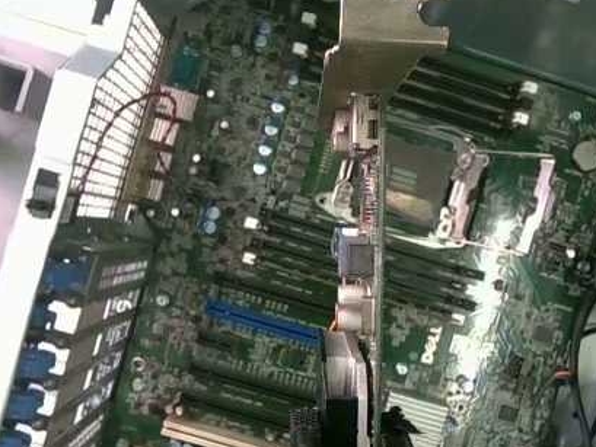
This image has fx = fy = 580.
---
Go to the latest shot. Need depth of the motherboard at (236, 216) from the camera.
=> About 37.9 cm
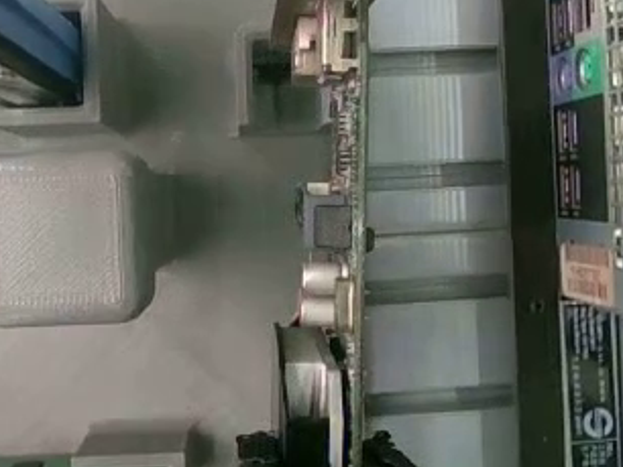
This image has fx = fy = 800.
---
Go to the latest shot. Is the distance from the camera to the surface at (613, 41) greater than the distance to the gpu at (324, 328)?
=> Yep
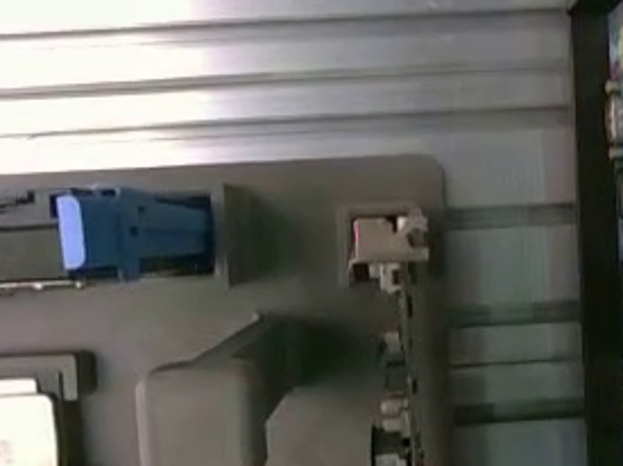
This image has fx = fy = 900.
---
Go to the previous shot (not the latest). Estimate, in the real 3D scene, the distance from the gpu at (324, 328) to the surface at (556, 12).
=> About 15.8 cm
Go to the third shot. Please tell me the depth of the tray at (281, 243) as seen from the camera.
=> About 36.0 cm
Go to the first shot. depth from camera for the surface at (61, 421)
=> About 29.2 cm
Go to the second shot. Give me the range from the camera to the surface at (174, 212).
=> About 27.3 cm
